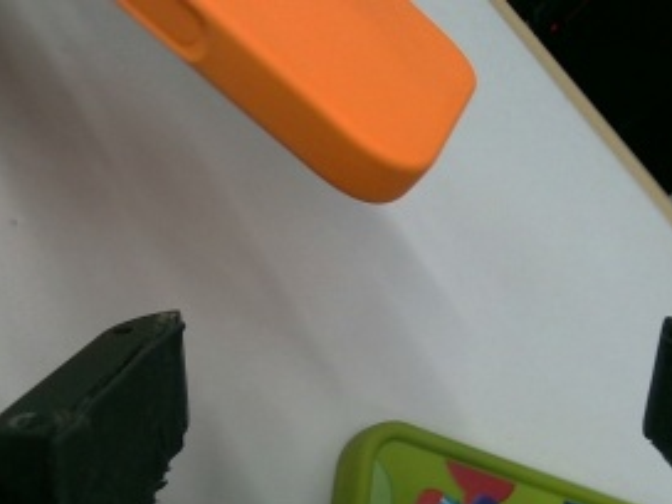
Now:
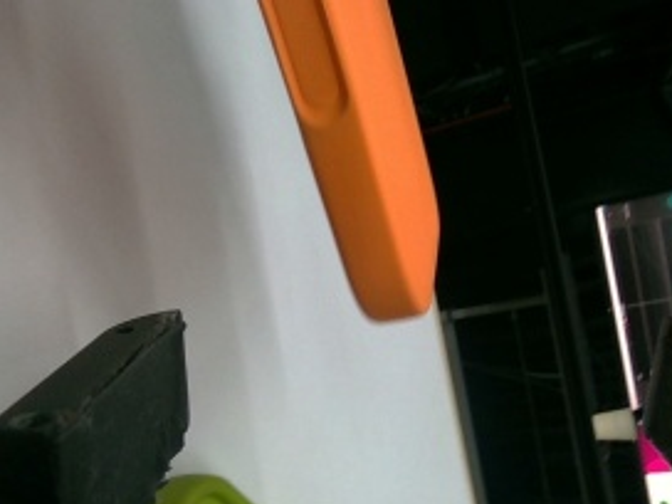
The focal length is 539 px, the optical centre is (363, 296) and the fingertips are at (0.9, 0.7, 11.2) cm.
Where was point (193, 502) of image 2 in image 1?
[374, 448]
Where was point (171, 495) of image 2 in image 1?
[349, 448]
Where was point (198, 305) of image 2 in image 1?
[329, 281]
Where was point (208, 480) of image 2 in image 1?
[383, 426]
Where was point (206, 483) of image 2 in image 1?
[381, 429]
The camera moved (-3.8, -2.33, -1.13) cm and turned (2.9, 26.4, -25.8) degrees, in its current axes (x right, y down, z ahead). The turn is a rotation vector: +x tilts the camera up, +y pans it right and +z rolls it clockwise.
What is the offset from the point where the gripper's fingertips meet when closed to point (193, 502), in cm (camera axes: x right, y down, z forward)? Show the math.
In image 1: (374, 448)
Lens distortion: small
Without the rotation = (374, 448) rotated by (-2.9, -26.4, 25.8) degrees = (26, 427)
Disparity in x = 26 - 193 = -167 px
Pixels from centre = 26 - 363 = -337 px
Depth = (focal length * move right - pixels from centre * move ahead) / disparity = (539 * (-3.8) - (-337) * (-1.13)) / (-167) = (-2048.2 - 380.81) / (-167) = -2429.01 / (-167) = 14.5 cm
Right of the camera = (x - centre x) * depth / focal length = (193 - 363) * 14.5 / 539 = -4.6 cm
Down from the camera = (y - centre y) * depth / focal length = (502 - 296) * 14.5 / 539 = 5.5 cm
From the fingertips = (right, down, depth) - fingertips = (-4.6, 5.5, 14.5) - (0.9, 0.7, 11.2) = (-5.5, 4.8, 3.3) cm
Would closing now pinch that exact spot? no
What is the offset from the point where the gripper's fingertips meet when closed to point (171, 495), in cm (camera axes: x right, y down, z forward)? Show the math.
In image 1: (349, 448)
Lens distortion: small
Without the rotation = (349, 448) rotated by (-2.9, -26.4, 25.8) degrees = (-5, 417)
Disparity in x = -5 - 171 = -176 px
Pixels from centre = -5 - 363 = -368 px
Depth = (focal length * move right - pixels from centre * move ahead) / disparity = (539 * (-3.8) - (-368) * (-1.13)) / (-176) = (-2048.2 - 415.84) / (-176) = -2464.04 / (-176) = 14.0 cm
Right of the camera = (x - centre x) * depth / focal length = (171 - 363) * 14.0 / 539 = -5.0 cm
Down from the camera = (y - centre y) * depth / focal length = (495 - 296) * 14.0 / 539 = 5.2 cm
From the fingertips = (right, down, depth) - fingertips = (-5.0, 5.2, 14.0) - (0.9, 0.7, 11.2) = (-5.9, 4.5, 2.8) cm
Would closing now pinch that exact spot? no
